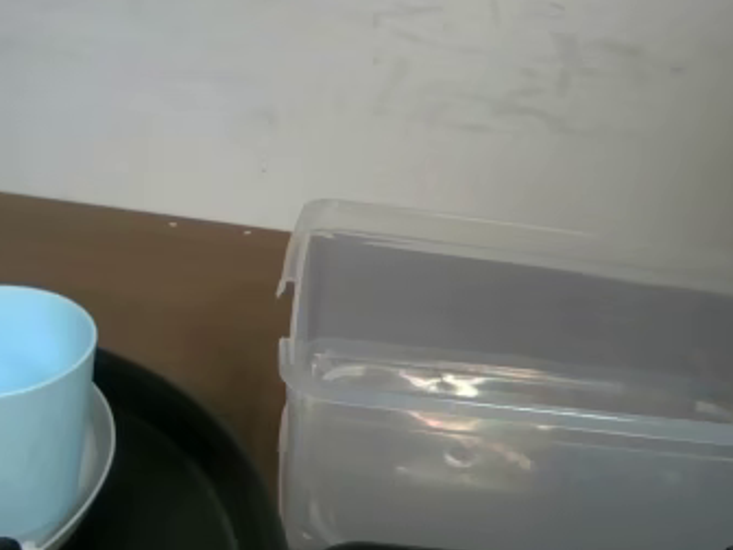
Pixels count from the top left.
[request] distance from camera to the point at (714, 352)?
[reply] Its depth is about 45.4 cm.
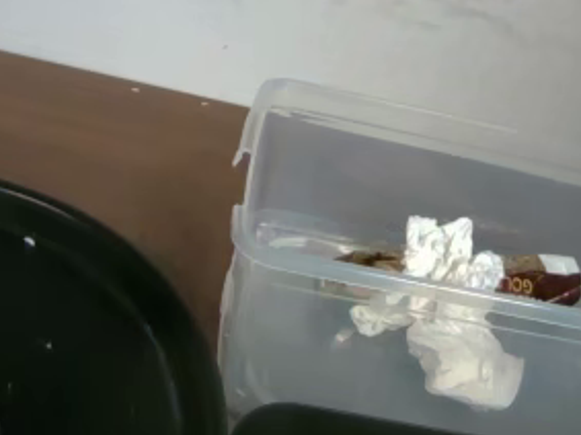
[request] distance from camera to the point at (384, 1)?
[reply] Its depth is about 56.7 cm.
